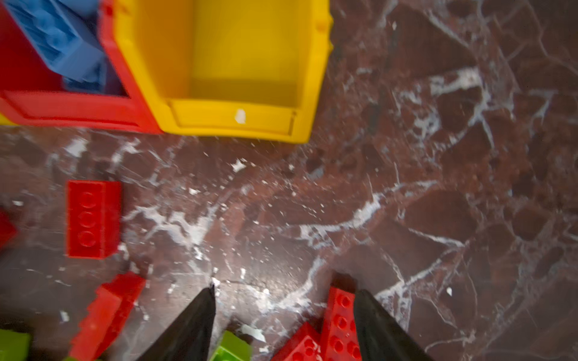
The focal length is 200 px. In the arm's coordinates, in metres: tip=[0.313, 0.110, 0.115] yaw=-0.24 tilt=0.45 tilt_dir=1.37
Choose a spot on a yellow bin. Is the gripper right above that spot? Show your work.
Yellow bin: at (244, 115)
Going straight down, the gripper lands at: (281, 234)
Gap right in the picture ~ -0.027 m
Gap up in the picture ~ 0.096 m
Picture right, in the arm's axes = (cos(yaw), sin(yaw)) = (cos(-0.24), sin(-0.24)) = (0.971, -0.238)
Picture up, in the arm's axes = (-sin(yaw), cos(yaw)) = (0.238, 0.971)
Move = gap right * picture right + gap up * picture up = -0.027 * (0.971, -0.238) + 0.096 * (0.238, 0.971) = (-0.003, 0.100) m
New position = tip + move = (0.313, 0.110) + (-0.003, 0.100) = (0.310, 0.210) m
Length of the move = sqrt((-0.003)**2 + 0.100**2) = 0.100 m
Lined up (within 0.02 m)? 0.100 >= 0.02, so no
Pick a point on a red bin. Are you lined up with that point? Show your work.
Red bin: at (71, 109)
Going straight down, the gripper lands at: (281, 234)
Gap right in the picture ~ -0.162 m
Gap up in the picture ~ 0.103 m
Picture right, in the arm's axes = (cos(yaw), sin(yaw)) = (cos(-0.24), sin(-0.24)) = (0.971, -0.238)
Picture up, in the arm's axes = (-sin(yaw), cos(yaw)) = (0.238, 0.971)
Move = gap right * picture right + gap up * picture up = -0.162 * (0.971, -0.238) + 0.103 * (0.238, 0.971) = (-0.133, 0.139) m
New position = tip + move = (0.313, 0.110) + (-0.133, 0.139) = (0.180, 0.249) m
Length of the move = sqrt((-0.133)**2 + 0.139**2) = 0.192 m
Lined up (within 0.02 m)? 0.192 >= 0.02, so no
